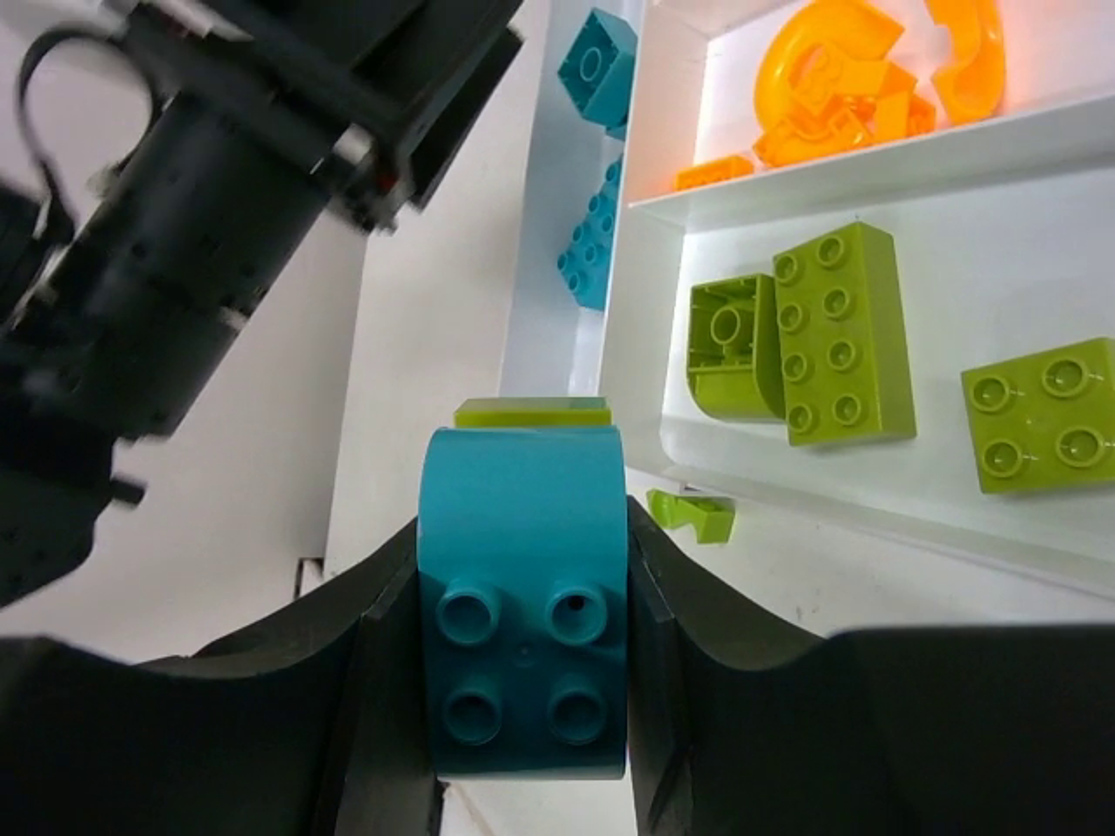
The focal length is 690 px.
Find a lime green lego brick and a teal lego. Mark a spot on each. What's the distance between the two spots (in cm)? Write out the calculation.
Lime green lego brick: at (845, 366), depth ≈ 19.5 cm
Teal lego: at (520, 505), depth ≈ 10.6 cm
Gap across the image ≈ 9.2 cm
Depth gap = 19.5 − 10.6 = 8.9 cm
Total distance = √(gap across the image² + depth gap²) = √(9.2² + 8.9²) = 12.8 cm
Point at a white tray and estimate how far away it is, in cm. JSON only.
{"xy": [997, 209], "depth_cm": 18.5}
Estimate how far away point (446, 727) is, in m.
0.10
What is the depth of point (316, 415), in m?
0.75
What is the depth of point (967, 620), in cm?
18.7
